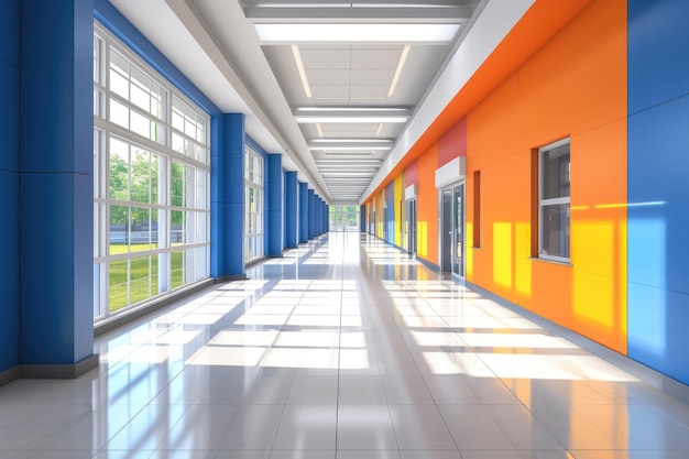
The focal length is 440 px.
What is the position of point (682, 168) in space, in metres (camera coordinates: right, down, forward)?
(3.14, -0.56, 4.10)

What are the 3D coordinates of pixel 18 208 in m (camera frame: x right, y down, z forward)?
(-3.41, -0.22, 4.62)

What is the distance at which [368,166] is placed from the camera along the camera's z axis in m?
28.0

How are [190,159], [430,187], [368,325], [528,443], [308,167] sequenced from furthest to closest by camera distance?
[308,167] → [430,187] → [190,159] → [368,325] → [528,443]

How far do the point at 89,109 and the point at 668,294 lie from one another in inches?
249

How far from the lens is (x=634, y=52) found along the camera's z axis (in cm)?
472

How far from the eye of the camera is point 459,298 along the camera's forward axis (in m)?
9.54

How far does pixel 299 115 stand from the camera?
46.0ft

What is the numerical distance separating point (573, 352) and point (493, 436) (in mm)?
2842

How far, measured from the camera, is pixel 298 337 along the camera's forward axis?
629 cm

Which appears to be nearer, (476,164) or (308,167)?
(476,164)

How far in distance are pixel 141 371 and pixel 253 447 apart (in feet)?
7.41

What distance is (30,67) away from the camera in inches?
183

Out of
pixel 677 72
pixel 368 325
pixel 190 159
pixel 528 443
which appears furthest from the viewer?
pixel 190 159

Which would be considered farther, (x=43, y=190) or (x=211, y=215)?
(x=211, y=215)

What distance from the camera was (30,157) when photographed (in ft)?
15.2

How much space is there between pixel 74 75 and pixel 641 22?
595cm

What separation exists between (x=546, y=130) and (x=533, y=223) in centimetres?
160

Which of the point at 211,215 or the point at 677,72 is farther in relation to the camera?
the point at 211,215

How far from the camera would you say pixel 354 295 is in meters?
9.89

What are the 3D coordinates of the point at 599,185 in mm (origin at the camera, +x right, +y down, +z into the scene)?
(3178, -549, 5520)

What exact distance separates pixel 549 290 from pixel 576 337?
3.35ft

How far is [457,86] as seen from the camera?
905 cm
